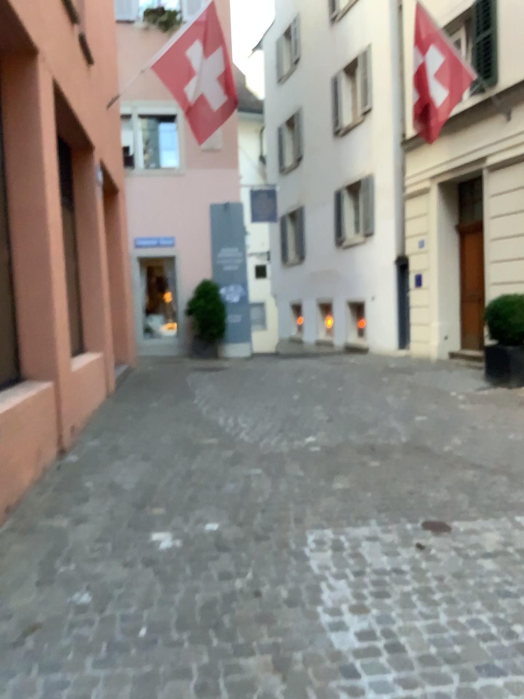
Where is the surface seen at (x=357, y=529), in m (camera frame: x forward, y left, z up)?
(3.39, -0.56, -1.09)

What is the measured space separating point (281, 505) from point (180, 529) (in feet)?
2.40

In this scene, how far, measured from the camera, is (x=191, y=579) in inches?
107

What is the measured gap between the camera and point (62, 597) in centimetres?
253

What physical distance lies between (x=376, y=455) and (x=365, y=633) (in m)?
2.62

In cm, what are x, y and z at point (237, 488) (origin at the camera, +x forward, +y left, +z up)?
(399, 16, -100)

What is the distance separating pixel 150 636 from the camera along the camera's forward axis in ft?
7.36

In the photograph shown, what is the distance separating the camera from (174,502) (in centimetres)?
370

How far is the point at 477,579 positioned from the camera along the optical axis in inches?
112

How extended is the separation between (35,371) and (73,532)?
1.64 metres

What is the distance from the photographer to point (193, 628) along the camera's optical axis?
7.59ft

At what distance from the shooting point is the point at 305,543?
3.17m

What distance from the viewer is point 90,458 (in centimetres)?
458

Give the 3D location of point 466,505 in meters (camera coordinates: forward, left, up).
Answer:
(3.86, -1.36, -1.08)

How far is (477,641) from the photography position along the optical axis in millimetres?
2309
